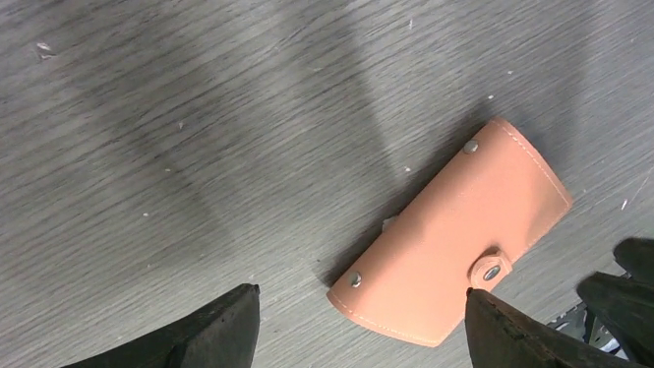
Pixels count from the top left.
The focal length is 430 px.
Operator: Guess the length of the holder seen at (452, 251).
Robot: close to 105 mm
